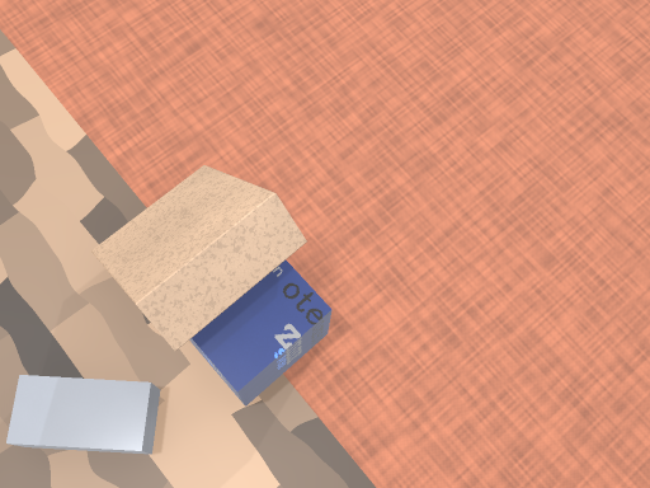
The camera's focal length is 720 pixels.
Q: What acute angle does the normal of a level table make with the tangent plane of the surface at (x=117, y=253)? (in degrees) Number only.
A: 42
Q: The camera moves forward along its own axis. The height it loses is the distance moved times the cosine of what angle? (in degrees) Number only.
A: 20
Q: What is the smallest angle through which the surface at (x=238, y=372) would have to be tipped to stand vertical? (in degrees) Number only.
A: 90
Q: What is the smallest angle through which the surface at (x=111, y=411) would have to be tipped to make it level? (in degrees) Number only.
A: 0
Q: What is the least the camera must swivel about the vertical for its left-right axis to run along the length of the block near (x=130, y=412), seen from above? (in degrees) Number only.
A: 3
